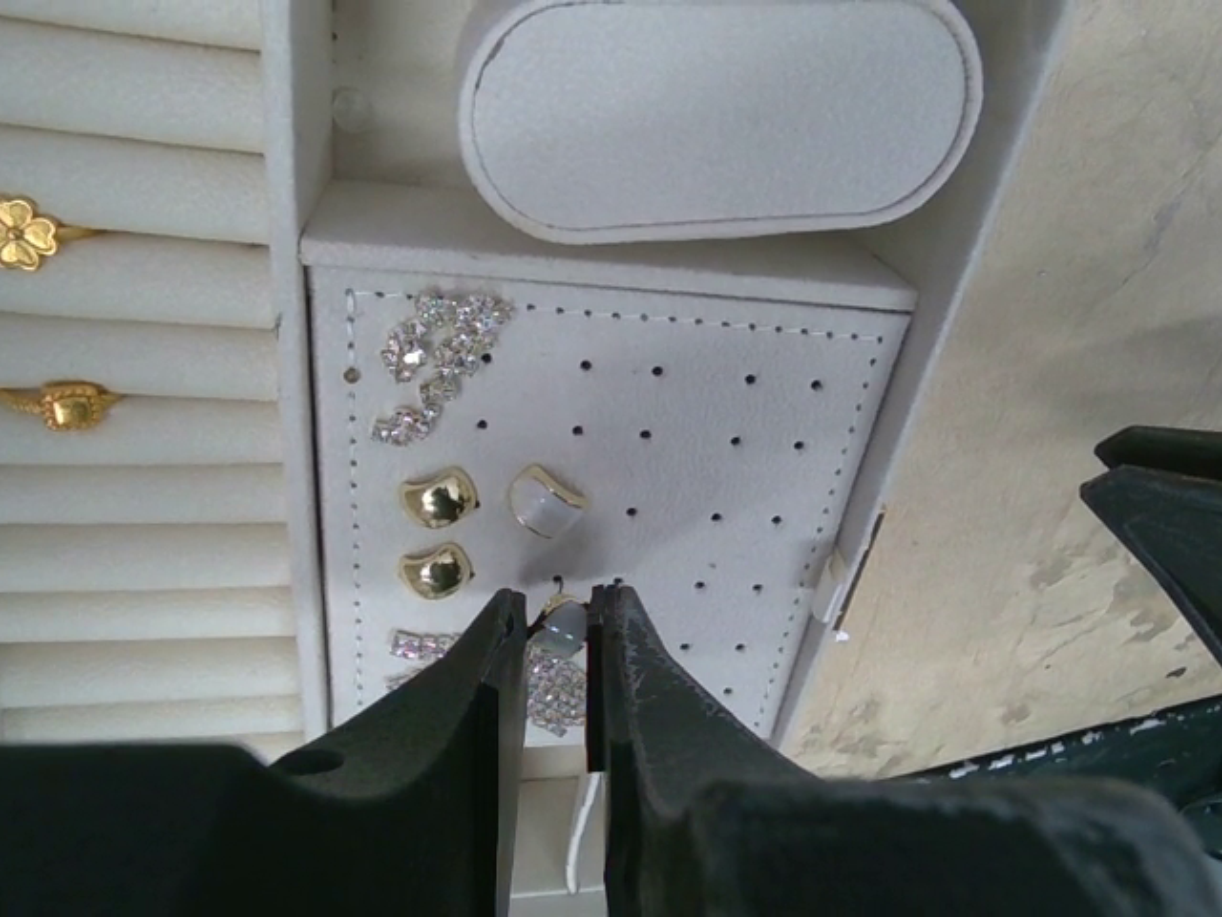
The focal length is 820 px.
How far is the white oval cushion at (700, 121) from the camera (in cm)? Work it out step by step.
Real size ≈ 7.0 cm
Edge pixels: (459, 121), (974, 121)
Apparent size = 974 - 459 = 515 px
Depth = focal length × real size / apparent size = 820 × 7.0 / 515 = 11.1 cm
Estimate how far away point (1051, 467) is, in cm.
27.0
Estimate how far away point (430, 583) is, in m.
0.151
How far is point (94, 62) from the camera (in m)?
0.107
